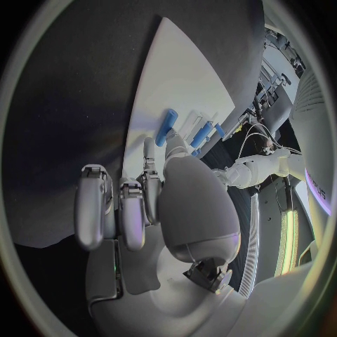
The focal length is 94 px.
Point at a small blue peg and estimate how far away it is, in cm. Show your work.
Position in the image: (167, 128)
Edge pixels: (156, 144), (174, 110)
Size in the image = √((174 - 156)² + (144 - 110)²) = 38 px
Actual size ≈ 5.2 cm
Distance = focal length × actual size / size in the image = 94 × 5.2 / 38 = 12.9 cm
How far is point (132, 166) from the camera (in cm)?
16.8
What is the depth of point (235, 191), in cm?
191.9
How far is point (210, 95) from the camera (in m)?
0.141
